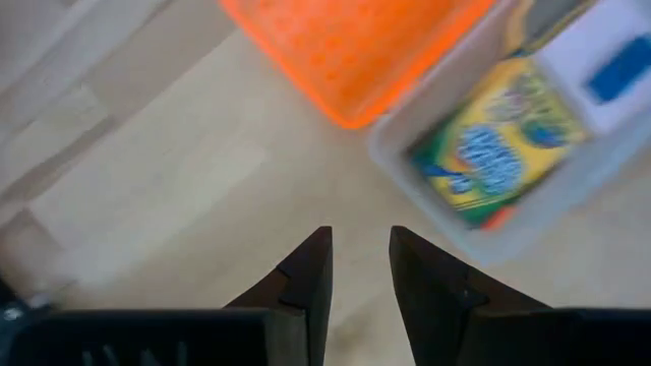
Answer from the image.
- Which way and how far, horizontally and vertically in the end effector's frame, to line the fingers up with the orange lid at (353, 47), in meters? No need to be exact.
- right: 0.01 meters, up: 0.07 meters
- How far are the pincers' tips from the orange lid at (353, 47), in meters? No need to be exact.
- 0.18 meters
